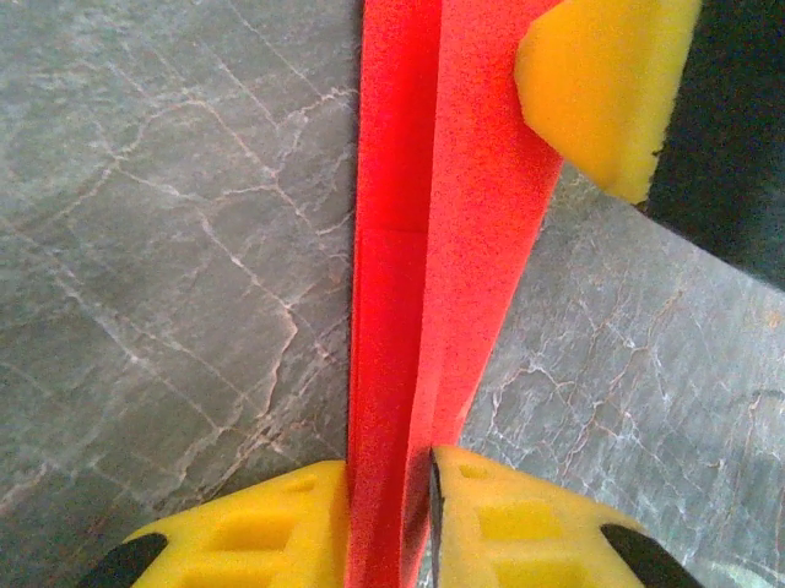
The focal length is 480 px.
(1) Estimate the distance between the fingertips and the red paper near [456, 180]. Say it as you would aloud.
Solution: six centimetres
